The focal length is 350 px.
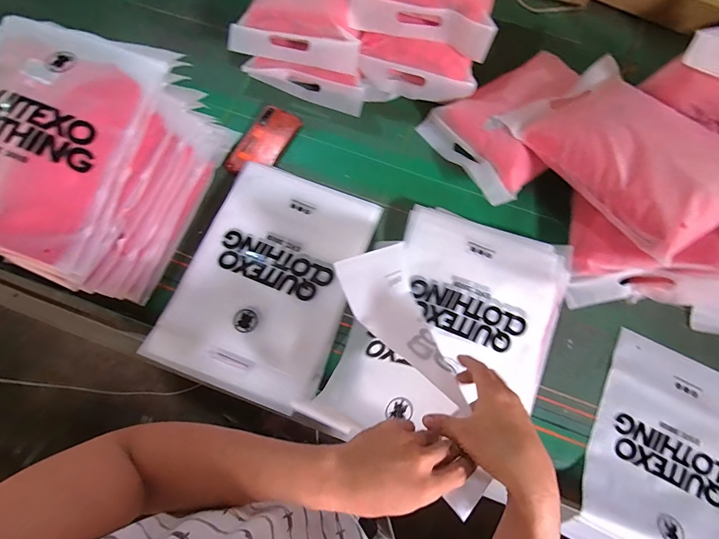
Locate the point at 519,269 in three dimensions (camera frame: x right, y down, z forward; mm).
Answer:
(269, 1, 596)

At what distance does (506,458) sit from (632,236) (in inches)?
15.21

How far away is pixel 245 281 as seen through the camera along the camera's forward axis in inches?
22.95

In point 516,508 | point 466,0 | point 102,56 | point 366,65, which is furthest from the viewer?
point 366,65

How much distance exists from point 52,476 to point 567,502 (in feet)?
2.06

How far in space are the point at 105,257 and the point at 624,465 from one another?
0.84 meters

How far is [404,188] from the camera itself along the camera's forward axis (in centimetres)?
71.8

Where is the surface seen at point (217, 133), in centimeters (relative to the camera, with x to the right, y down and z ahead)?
(-24.8, -23.7, 61.9)

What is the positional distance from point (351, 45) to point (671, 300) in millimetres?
674

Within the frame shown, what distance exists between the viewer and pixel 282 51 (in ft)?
2.08

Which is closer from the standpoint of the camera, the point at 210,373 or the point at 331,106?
the point at 210,373

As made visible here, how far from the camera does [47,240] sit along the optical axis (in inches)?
18.56

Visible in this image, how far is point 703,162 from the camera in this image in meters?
0.50

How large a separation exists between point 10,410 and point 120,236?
143.7 cm

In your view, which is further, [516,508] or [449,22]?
[449,22]

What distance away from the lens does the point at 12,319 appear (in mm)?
1380

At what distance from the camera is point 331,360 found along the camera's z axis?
0.57m

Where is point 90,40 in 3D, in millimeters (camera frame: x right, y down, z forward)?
(-384, -327, 507)

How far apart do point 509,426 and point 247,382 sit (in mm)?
374

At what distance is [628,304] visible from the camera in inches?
24.25

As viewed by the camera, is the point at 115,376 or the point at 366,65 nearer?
the point at 366,65

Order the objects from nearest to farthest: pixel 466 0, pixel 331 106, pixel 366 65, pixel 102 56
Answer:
pixel 102 56 → pixel 466 0 → pixel 366 65 → pixel 331 106

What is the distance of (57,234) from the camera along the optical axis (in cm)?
47.4
